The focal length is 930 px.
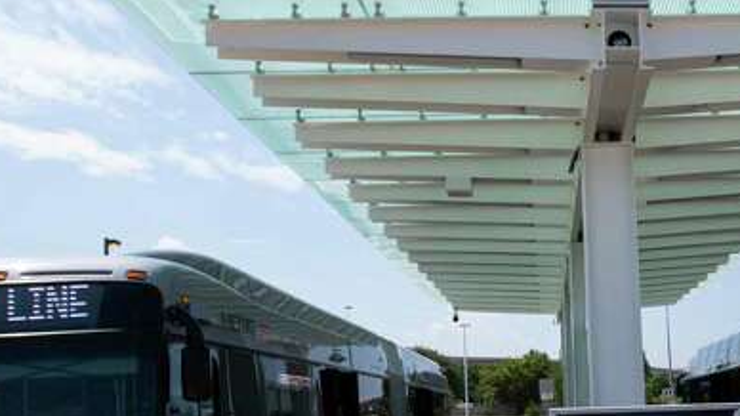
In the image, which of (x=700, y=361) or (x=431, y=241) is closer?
(x=431, y=241)

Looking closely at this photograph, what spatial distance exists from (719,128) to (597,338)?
2921 mm

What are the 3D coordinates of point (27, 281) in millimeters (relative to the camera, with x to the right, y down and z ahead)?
(-2240, 533, 6953)

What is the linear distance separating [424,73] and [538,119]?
1.61 metres

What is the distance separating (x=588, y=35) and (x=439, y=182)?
469 centimetres

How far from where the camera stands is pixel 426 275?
20.4 m

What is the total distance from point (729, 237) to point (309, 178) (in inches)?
305

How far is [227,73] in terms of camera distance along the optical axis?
32.6 feet

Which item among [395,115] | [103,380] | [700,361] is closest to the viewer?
[103,380]

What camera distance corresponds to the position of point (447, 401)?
2458cm

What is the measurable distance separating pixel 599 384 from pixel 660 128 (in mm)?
2993

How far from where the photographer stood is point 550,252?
56.5ft

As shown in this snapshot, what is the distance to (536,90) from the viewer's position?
931cm

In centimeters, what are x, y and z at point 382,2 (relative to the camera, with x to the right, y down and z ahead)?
(16, -173, 835)

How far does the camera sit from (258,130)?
1159cm

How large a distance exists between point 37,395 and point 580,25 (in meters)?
5.17

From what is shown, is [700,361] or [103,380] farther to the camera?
[700,361]

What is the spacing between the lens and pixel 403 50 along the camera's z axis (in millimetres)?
8390

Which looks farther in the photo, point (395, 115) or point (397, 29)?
point (395, 115)

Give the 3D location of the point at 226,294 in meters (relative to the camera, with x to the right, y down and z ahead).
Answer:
(-1.18, 0.76, 8.38)

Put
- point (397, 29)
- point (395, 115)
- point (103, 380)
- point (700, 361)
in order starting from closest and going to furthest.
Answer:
point (103, 380)
point (397, 29)
point (395, 115)
point (700, 361)

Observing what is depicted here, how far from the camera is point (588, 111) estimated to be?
9.01 metres

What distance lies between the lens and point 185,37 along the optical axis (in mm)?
9292
